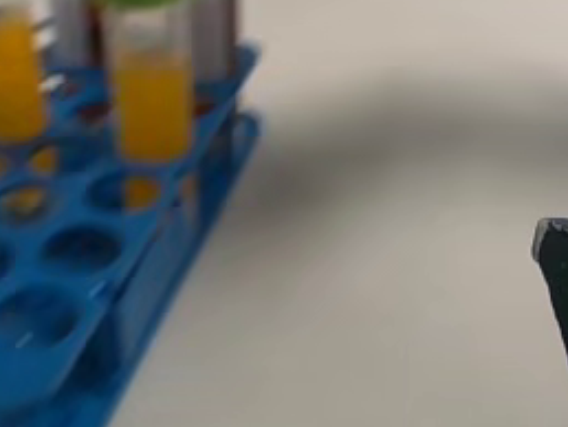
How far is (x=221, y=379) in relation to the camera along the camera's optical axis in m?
0.297

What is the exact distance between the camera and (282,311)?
1.073 ft

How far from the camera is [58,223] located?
293 millimetres

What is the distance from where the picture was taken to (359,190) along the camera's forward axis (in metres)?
0.393

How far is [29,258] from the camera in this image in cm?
27.7

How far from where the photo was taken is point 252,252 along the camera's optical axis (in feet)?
1.168

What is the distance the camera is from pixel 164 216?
0.998 ft

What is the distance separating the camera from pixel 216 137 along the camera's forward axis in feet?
1.249

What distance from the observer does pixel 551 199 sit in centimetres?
39.2

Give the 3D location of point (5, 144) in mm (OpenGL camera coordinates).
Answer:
(-113, 28, -340)
